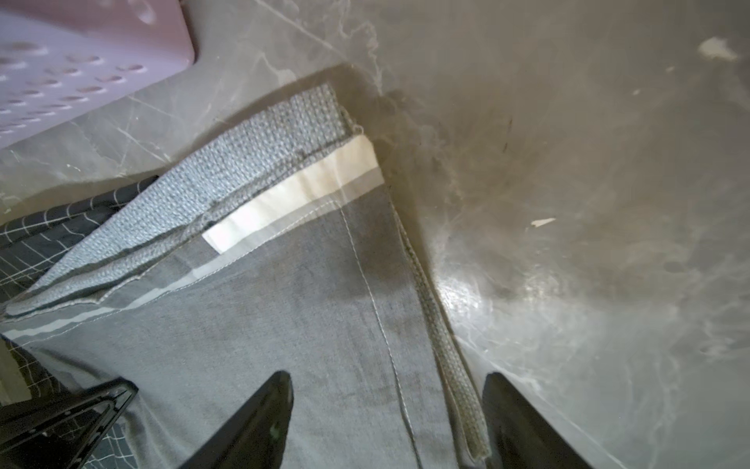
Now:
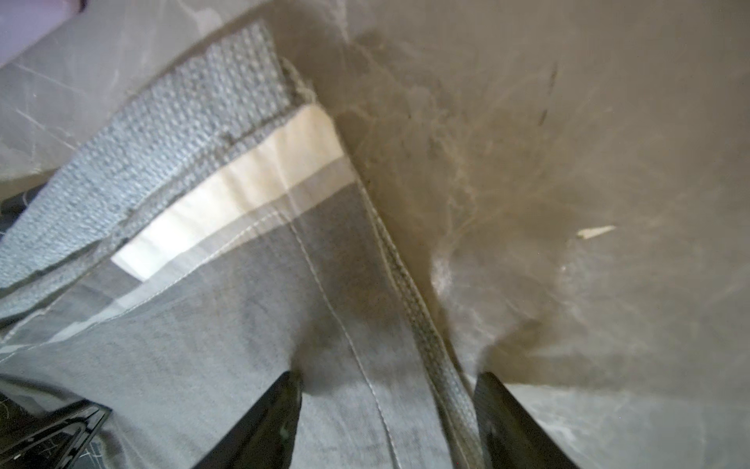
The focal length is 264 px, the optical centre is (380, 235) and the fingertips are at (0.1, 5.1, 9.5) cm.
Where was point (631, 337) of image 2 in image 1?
[571, 299]
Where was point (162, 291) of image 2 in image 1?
[230, 263]
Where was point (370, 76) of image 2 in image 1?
[395, 117]
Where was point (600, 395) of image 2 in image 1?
[556, 348]
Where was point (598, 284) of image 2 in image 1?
[545, 259]
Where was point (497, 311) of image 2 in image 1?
[479, 282]
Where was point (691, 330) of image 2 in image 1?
[611, 291]
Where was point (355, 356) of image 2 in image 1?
[375, 310]
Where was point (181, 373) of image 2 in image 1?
[227, 337]
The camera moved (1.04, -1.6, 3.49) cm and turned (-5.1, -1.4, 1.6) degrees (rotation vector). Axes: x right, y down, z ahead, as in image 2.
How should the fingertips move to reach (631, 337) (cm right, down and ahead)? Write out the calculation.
Match in image 1: (571, 299)
Lens distortion: small
With the camera's turn undone = (571, 299) rotated by (5.1, 1.4, -1.6) degrees = (579, 270)
Disparity in y = 270 - 337 = -67 px
Pixels from centre = 270 - 235 = 35 px
Depth = (focal length * move down - pixels from centre * move ahead) / disparity = (264 * (-1.6) - 35 * 3.49) / (-67) = (-422.4 - 122.15) / (-67) = -544.55 / (-67) = 8.1 cm
Right of the camera ≈ 7.7 cm
Down from the camera ≈ 2.9 cm
From the fingertips = (right, down, depth) - fingertips = (7.7, 2.9, 8.1) - (0.1, 5.1, 9.5) = (7.6, -2.2, -1.4) cm
Between the fingers? no
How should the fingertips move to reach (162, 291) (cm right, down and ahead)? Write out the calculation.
Match in image 1: (230, 263)
Lens distortion: small
With the camera's turn undone = (230, 263) rotated by (5.1, 1.4, -1.6) degrees = (240, 243)
Disparity in x = 240 - 162 = 78 px
Pixels from centre = 240 - 380 = -140 px
Depth = (focal length * move right - pixels from centre * move ahead) / disparity = (264 * 1.04 - (-140) * 3.49) / 78 = (274.56 - (-488.6)) / 78 = 763.16 / 78 = 9.8 cm
Right of the camera ≈ -8.2 cm
Down from the camera ≈ 1.9 cm
From the fingertips = (right, down, depth) - fingertips = (-8.2, 1.9, 9.8) - (0.1, 5.1, 9.5) = (-8.3, -3.2, 0.3) cm
Between the fingers? no
